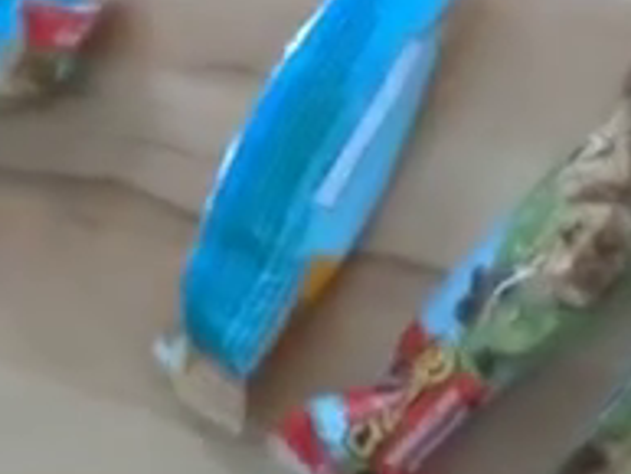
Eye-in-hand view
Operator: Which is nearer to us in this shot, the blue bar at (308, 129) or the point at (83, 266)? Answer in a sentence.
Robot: Of the blue bar at (308, 129) and the point at (83, 266), the camera is closer to the blue bar at (308, 129).
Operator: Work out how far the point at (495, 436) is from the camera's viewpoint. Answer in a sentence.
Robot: From where the picture was taken, the point at (495, 436) is about 9.8 inches away.
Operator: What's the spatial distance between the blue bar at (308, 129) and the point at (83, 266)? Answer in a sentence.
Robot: The distance separating the blue bar at (308, 129) and the point at (83, 266) is roughly 3.4 inches.
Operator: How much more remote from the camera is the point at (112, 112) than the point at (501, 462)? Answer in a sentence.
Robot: The depth of the point at (112, 112) minus the depth of the point at (501, 462) comes out to 2.6 inches.
